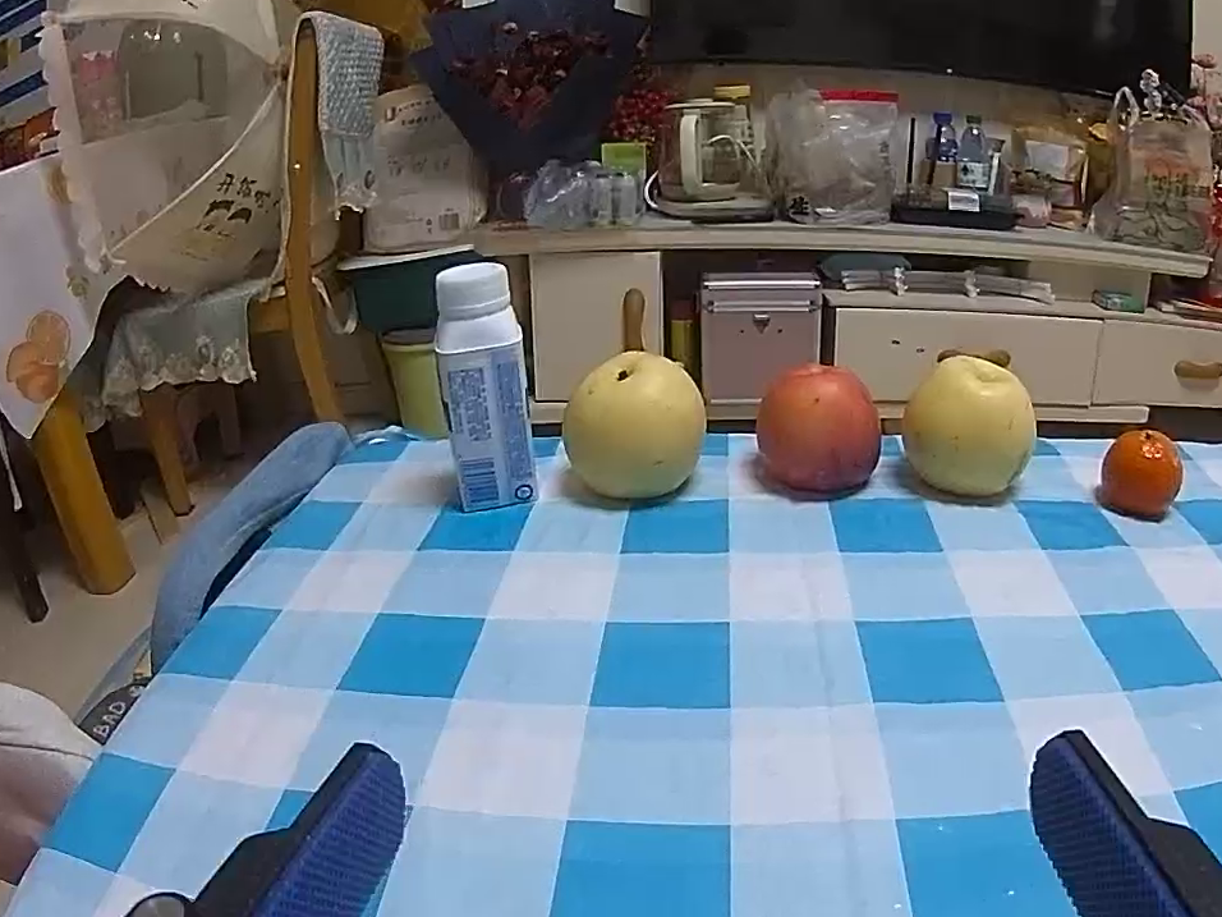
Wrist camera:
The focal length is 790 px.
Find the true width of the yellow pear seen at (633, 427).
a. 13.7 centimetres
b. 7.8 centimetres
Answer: b.
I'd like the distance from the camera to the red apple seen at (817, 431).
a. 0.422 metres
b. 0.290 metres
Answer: a.
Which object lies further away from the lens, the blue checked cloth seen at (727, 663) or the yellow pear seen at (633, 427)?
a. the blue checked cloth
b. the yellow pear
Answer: b.
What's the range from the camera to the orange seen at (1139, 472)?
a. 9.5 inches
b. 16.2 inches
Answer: b.
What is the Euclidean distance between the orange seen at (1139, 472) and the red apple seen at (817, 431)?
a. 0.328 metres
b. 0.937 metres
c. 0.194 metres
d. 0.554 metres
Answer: c.
